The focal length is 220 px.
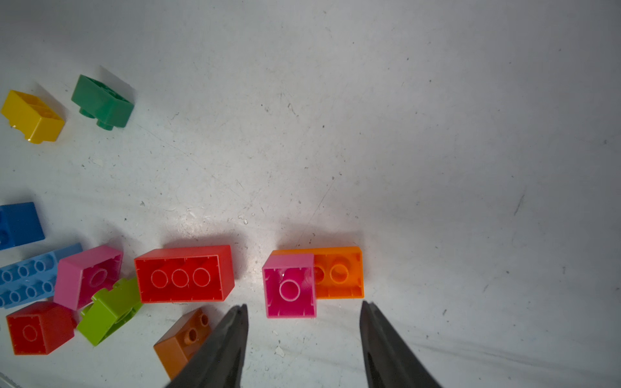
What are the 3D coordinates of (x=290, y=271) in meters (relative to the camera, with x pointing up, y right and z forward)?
(-0.046, -0.008, 0.138)

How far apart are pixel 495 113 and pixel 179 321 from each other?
0.266m

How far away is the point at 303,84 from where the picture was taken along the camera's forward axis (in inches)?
6.04

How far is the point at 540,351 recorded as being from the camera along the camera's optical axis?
0.155 m

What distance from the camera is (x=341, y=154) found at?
15.5 cm

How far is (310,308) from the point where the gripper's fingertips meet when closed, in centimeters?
4.4

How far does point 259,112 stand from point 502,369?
9.81 inches

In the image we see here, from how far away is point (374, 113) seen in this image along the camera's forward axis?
15.1cm

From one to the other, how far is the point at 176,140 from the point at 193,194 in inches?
1.58

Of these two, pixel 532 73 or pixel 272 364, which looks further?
pixel 272 364

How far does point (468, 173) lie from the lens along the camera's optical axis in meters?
0.149

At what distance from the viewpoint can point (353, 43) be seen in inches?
5.82

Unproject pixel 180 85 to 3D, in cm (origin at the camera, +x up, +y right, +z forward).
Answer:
(7.5, -9.0, 16.2)

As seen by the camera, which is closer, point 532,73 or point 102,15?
point 532,73

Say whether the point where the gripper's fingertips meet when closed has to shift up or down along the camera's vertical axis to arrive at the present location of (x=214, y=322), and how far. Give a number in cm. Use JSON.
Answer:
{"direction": "down", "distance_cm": 4.7}

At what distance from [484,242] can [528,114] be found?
8.4 cm

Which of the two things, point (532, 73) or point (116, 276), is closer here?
point (532, 73)

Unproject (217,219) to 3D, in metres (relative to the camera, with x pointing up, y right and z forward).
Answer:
(-0.018, -0.066, 0.168)

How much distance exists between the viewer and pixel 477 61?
0.466 feet

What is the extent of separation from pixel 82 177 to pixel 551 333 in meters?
0.370

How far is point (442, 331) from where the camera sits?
16.0 cm

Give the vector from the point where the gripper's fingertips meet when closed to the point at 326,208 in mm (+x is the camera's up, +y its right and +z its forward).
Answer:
(41, 17, 65)

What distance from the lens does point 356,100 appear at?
15.1 cm

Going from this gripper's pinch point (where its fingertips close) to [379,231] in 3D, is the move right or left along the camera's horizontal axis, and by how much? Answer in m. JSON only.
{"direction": "right", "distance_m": 0.055}
